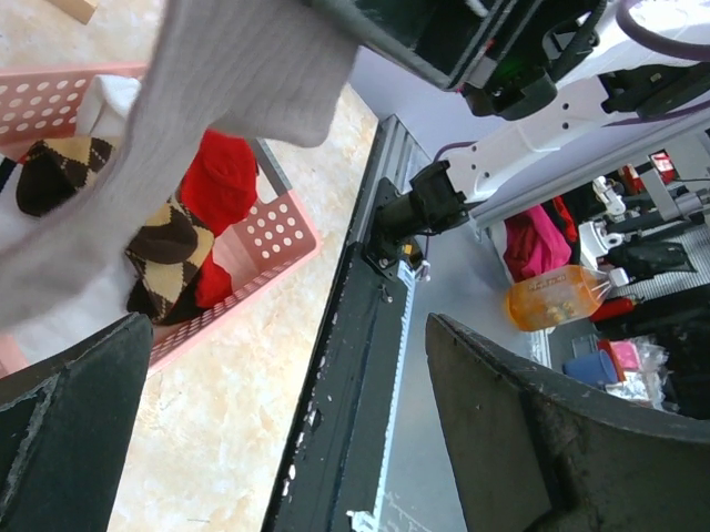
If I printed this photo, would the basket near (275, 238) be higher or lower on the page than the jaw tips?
Higher.
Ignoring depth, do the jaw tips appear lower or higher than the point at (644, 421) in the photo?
Higher.
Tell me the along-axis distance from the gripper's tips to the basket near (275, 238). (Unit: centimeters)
24.8 centimeters.
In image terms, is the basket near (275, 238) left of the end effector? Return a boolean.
True
